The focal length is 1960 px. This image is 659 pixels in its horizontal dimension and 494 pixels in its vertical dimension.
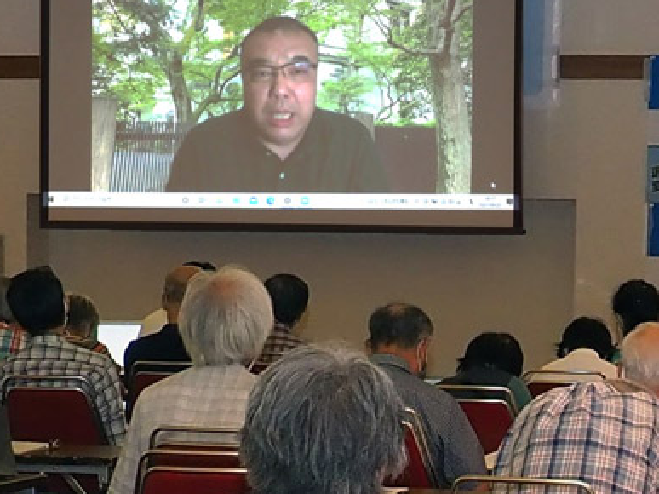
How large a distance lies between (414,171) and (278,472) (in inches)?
347

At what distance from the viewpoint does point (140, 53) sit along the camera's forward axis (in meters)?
12.0

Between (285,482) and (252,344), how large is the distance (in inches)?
113

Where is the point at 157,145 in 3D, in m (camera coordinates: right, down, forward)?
(-1.04, -0.61, 11.96)

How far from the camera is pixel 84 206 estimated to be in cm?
1206

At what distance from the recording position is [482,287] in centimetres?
1192

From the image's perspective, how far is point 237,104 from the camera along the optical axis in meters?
11.9

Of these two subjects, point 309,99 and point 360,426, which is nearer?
point 360,426

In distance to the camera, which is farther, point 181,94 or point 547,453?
point 181,94

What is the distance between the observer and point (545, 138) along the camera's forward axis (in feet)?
38.6

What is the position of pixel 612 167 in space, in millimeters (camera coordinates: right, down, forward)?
(1685, -472, 11692)

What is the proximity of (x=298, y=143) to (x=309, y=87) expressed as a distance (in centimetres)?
35

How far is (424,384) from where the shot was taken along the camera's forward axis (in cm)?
588

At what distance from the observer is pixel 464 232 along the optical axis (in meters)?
11.5

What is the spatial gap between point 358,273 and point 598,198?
5.08ft

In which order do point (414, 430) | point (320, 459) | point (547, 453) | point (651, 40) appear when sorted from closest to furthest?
point (320, 459) → point (547, 453) → point (414, 430) → point (651, 40)

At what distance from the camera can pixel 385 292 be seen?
1206cm

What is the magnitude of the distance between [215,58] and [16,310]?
4.92m

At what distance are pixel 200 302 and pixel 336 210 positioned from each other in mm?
6073

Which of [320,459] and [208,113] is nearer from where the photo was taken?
[320,459]

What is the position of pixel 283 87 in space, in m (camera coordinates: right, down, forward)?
(-0.28, -0.96, 11.84)

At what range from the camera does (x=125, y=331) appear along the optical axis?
40.3 ft

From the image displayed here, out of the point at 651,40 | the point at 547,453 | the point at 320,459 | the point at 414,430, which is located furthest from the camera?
the point at 651,40
